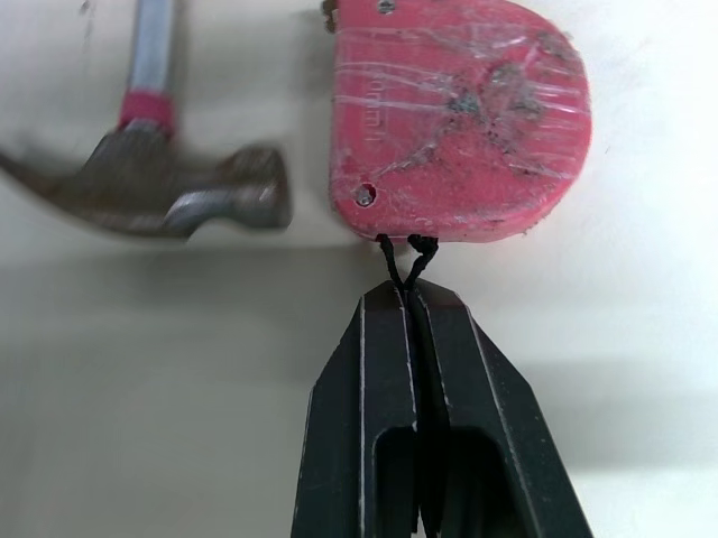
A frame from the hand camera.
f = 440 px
[request] What's the depth of the red plastic tape measure at 453,124 in this frame (millimetres)?
[reply] 86 millimeters
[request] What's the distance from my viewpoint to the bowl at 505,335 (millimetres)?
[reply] Not in view
